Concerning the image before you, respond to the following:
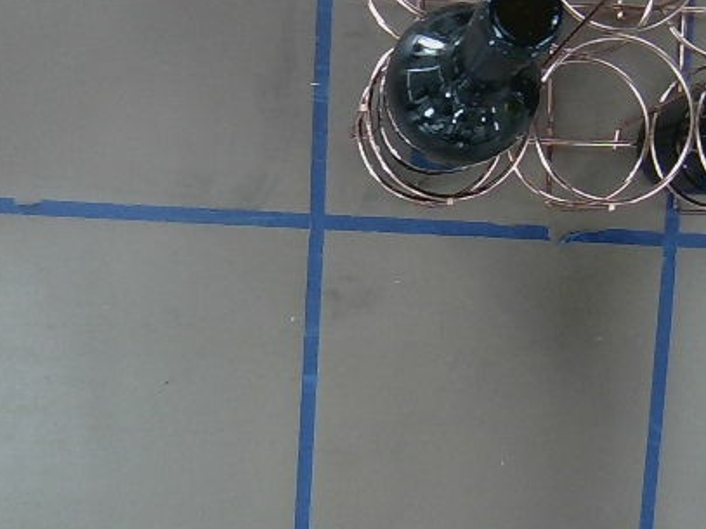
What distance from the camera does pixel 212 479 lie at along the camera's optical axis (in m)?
0.529

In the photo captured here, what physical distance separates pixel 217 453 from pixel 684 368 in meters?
0.321

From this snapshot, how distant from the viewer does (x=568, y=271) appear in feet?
1.753

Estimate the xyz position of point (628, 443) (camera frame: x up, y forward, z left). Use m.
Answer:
(-0.123, 0.543, -0.190)

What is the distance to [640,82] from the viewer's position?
1.733 feet

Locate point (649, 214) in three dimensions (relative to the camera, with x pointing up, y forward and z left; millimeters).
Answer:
(34, 535, -199)

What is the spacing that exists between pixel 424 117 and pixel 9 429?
0.347 meters

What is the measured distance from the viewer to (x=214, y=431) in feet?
1.731

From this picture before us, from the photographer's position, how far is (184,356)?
524 millimetres

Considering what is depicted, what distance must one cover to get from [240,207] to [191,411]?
0.138 m

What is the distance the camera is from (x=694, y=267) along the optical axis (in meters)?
0.538

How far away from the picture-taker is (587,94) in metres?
0.527

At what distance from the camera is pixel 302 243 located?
0.523 metres

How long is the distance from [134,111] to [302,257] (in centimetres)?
14.0

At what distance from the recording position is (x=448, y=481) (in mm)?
538

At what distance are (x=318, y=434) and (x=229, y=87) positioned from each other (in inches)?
9.16

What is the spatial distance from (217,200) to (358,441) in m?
0.184

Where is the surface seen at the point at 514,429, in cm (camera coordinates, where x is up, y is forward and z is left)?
(-11.2, 53.8, -10.9)
